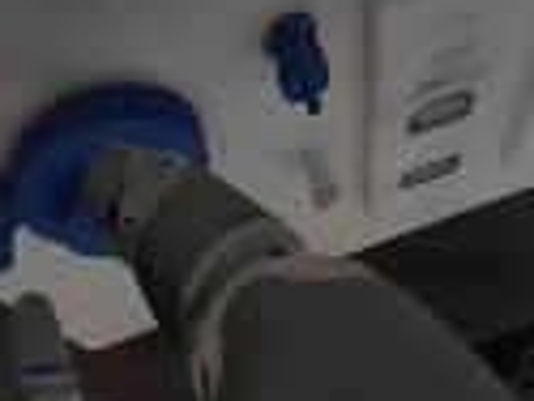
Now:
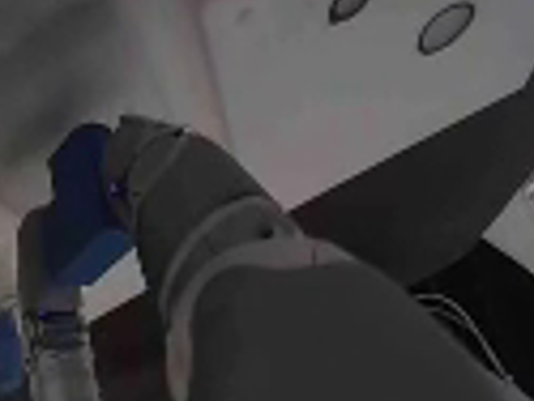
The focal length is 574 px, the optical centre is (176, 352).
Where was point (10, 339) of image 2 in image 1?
hidden
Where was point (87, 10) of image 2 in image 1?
out of view
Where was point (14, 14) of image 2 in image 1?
out of view
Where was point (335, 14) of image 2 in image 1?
out of view
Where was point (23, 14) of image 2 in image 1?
out of view
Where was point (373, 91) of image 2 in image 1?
out of view
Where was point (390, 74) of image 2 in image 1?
out of view
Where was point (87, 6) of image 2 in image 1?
out of view
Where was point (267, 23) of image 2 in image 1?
out of view
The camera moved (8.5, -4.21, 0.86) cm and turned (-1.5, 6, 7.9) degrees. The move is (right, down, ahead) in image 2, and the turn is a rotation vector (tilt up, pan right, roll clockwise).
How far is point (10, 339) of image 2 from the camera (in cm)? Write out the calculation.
Same point in image 1: hidden, so can't triangulate
Estimated depth ≈ 23.6 cm
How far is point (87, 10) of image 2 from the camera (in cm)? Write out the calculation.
Same point in image 1: out of view, so can't triangulate
Estimated depth ≈ 11.8 cm
